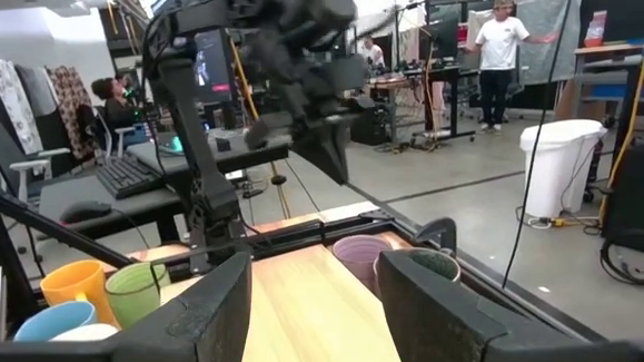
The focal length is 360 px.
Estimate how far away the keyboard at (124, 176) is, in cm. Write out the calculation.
True size ≈ 17.4 cm
Edge pixels: (101, 183), (150, 169)
Apparent size = sqrt((150 - 101)^2 + (183 - 169)^2) = 51 px
Depth = focal length * true size / apparent size = 360 * 17.4 / 51 = 122.8 cm
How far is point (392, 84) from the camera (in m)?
4.716
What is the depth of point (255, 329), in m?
0.318
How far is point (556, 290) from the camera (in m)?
1.806
